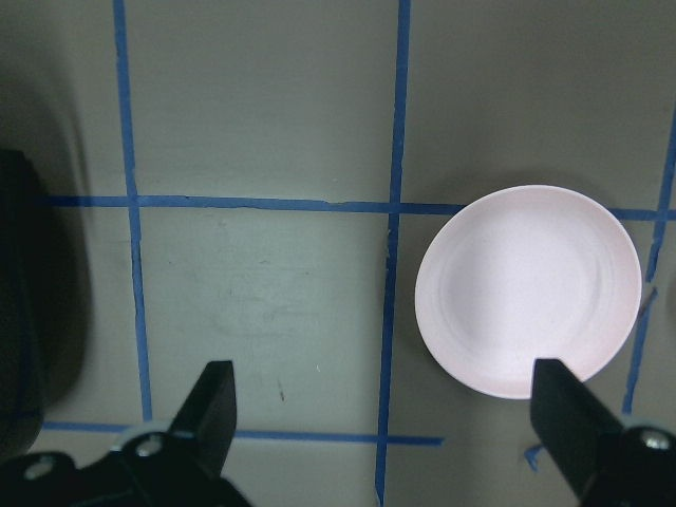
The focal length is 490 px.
what sideways move puts the gripper in line with the plate at (528, 304)?
A. 15.0 cm left
B. 15.0 cm right
B. 15.0 cm right

Please report the distance between the lens and the plate at (528, 304).
A. 45.8 cm
B. 16.2 cm
C. 27.3 cm
A. 45.8 cm

